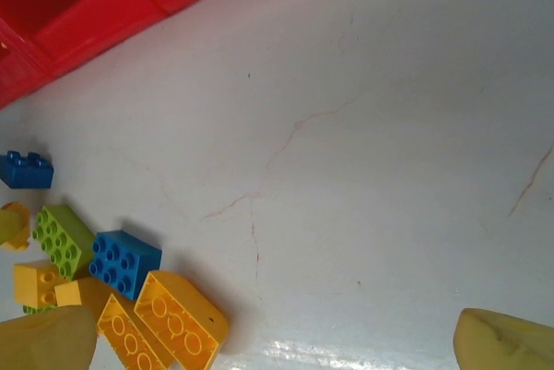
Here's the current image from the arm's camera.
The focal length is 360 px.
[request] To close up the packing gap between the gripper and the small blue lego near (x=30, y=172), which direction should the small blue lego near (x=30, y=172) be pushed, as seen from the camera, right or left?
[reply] Right.
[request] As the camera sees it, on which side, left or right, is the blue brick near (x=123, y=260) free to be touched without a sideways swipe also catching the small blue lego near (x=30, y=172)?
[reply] Right.
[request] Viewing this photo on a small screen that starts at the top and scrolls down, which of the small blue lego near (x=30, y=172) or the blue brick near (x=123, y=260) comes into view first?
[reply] The small blue lego.
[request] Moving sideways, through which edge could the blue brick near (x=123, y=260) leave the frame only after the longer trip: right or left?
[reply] Right.
